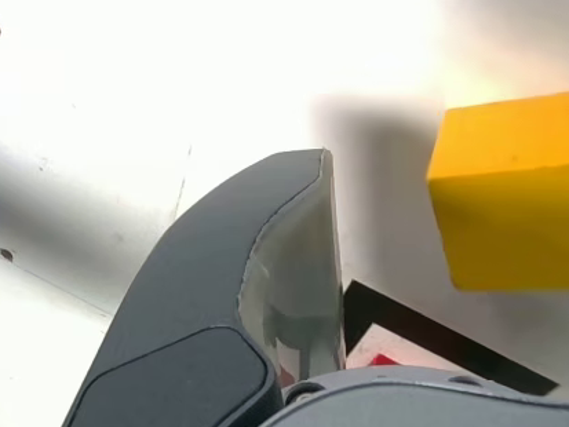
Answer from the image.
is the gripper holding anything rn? nothing that I can see
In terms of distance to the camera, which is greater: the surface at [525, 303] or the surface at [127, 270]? The surface at [127, 270].
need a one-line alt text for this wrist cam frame A grey robot gripper over a white surface, with a yellow block off to the right.
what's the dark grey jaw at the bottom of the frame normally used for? gripping objects
